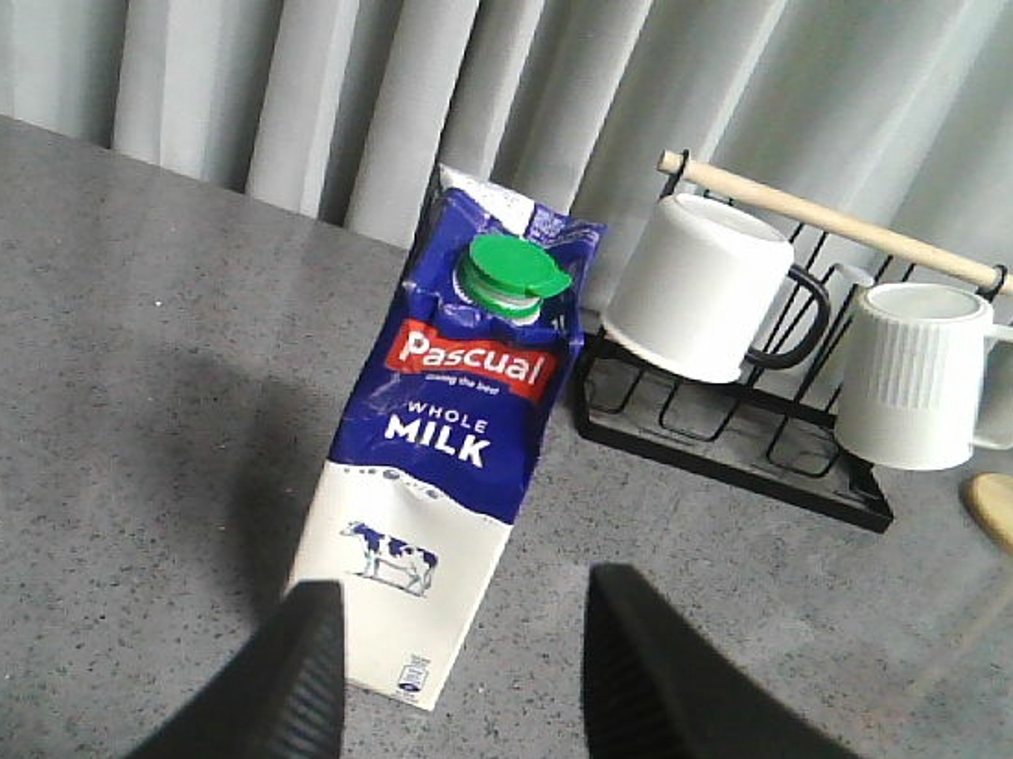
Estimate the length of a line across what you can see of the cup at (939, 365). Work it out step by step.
Actual size ≈ 11.5 cm
Endpoints: (915, 468), (957, 289)
Size in pixels = √((957 - 915)² + (468 - 289)²) = 184 px
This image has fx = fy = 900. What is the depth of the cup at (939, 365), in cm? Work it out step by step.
Distance from the camera = focal length × actual size / size in pixels = 900 × 11.5 / 184 = 56.2 cm
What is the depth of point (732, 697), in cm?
8.4
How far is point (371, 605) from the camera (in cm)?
35.5
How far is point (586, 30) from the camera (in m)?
0.672
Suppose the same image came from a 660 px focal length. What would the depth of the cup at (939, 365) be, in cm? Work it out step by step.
Distance from the camera = focal length × actual size / size in pixels = 660 × 11.5 / 184 = 41.2 cm
